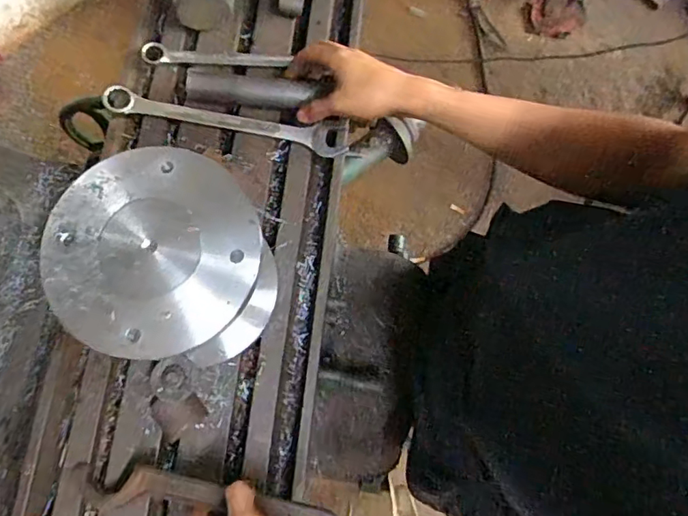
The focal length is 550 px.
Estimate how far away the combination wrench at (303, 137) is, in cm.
61.0
